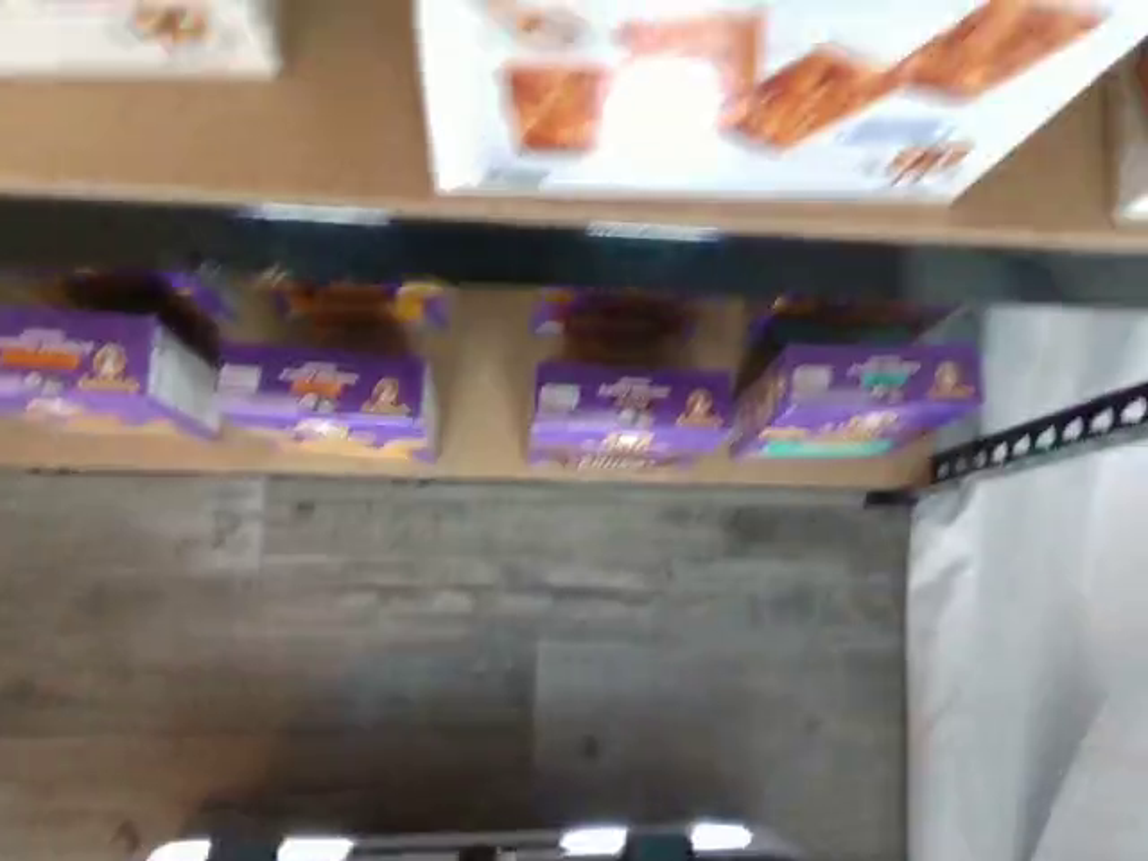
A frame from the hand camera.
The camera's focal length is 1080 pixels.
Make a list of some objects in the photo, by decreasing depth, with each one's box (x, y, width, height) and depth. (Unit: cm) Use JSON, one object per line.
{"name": "white plastic sheet", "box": [908, 310, 240, 551], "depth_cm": 97.0}
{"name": "purple snack box", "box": [732, 344, 251, 113], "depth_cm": 75.6}
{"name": "purple snack box", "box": [529, 362, 203, 108], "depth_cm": 74.1}
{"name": "purple snack box", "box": [219, 344, 215, 119], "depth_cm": 72.9}
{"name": "purple snack box", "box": [0, 307, 219, 131], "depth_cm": 71.6}
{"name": "black perforated metal bracket", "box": [931, 382, 217, 104], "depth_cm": 67.2}
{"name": "white food box", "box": [418, 0, 730, 203], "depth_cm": 23.6}

